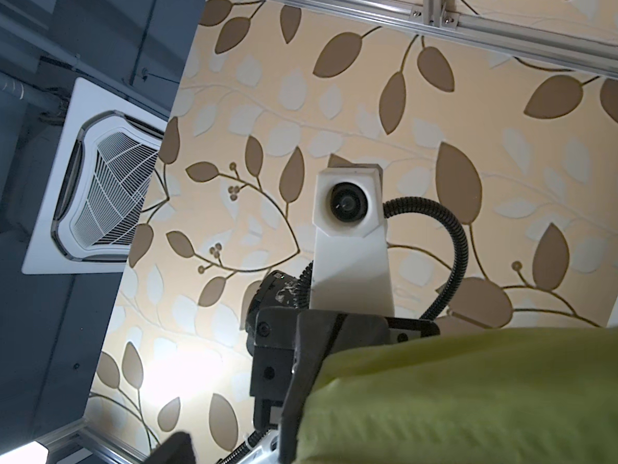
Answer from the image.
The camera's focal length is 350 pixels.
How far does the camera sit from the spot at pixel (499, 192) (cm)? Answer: That's 61.2 cm.
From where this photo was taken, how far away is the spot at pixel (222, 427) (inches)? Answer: Roughly 30.2 in.
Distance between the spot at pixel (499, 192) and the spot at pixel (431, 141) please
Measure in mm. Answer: It's about 155 mm.
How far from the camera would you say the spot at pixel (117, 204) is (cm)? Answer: Close to 220.8 cm.
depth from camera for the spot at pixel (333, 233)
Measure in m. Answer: I'd say 0.210 m.
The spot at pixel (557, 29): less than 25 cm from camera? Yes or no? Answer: no
